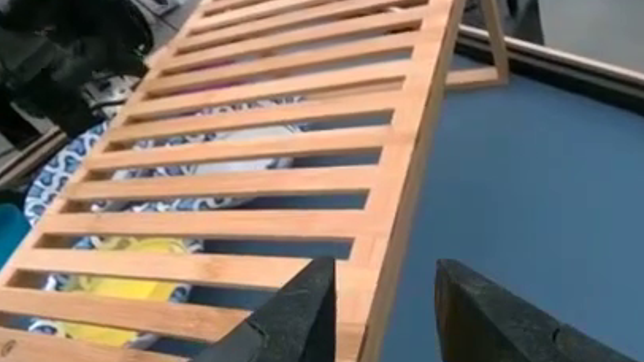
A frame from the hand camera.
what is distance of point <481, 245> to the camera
39.1cm
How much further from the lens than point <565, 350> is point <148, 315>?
13.7cm
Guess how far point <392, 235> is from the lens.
17.2cm
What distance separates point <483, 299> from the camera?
8.1cm
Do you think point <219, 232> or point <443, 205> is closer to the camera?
point <219, 232>
